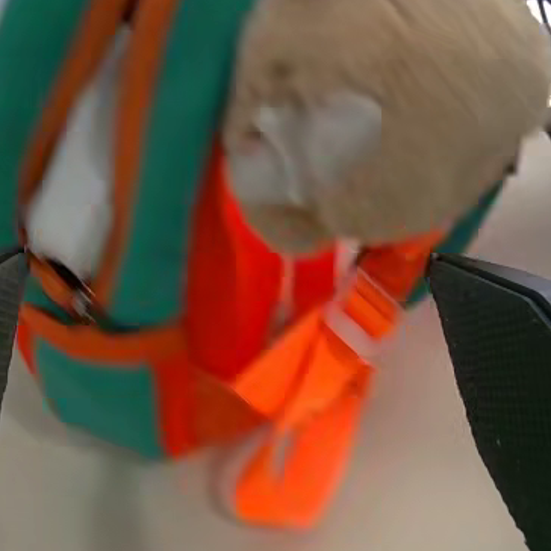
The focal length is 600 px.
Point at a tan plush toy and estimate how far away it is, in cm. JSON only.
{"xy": [385, 106], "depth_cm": 11.9}
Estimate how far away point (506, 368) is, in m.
0.080
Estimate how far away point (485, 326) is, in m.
0.087
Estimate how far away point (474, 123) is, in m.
0.120
